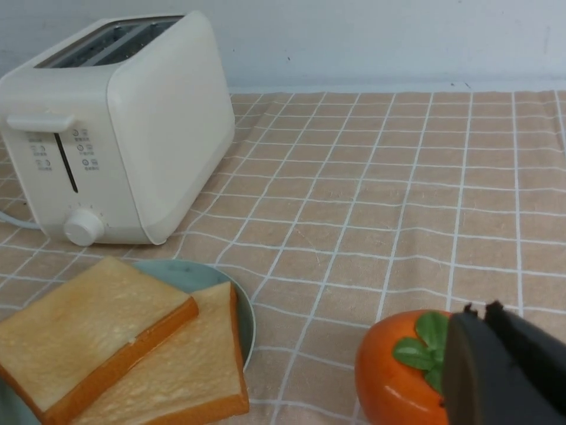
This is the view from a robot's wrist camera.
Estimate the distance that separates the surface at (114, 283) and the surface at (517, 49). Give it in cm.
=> ~59.5 cm
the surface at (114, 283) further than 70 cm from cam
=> No
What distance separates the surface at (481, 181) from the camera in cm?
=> ~52.7 cm
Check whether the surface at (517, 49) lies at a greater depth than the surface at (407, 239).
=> Yes
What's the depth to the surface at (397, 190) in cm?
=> ~53.2 cm
